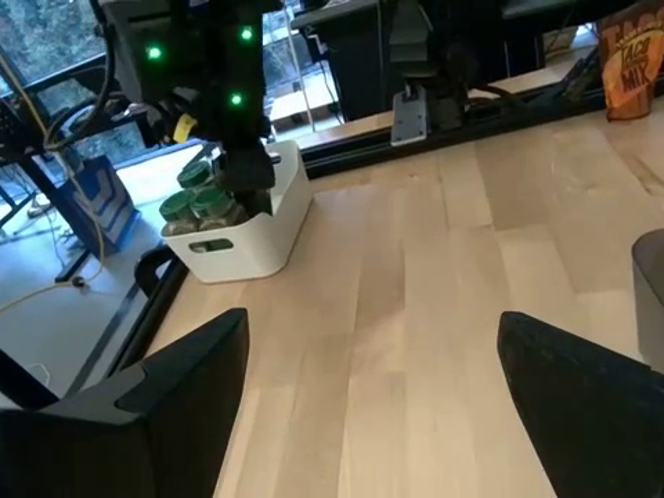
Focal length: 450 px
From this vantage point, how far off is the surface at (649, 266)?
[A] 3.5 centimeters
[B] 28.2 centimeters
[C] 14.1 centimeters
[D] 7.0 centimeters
B
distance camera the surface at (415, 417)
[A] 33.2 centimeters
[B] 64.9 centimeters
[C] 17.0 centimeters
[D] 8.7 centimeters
A
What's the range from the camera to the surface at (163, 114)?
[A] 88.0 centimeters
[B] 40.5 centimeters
B
